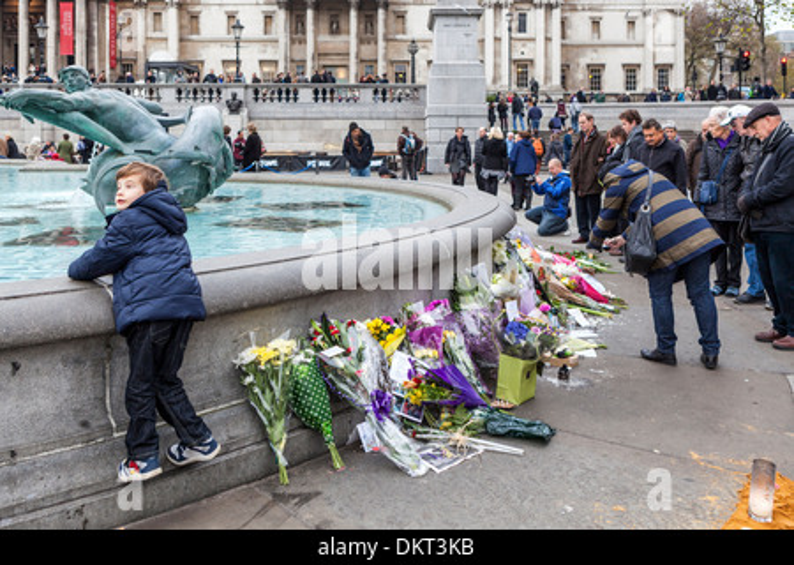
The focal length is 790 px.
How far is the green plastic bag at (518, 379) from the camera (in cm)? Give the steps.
Opposite edges: (516, 357), (516, 406)
Actual span ≈ 30.0 cm
Span in pixels = 406 − 357 = 49 px
Depth = focal length × actual span ÷ span in pixels = 790 × 30.0 ÷ 49 = 483.7 cm
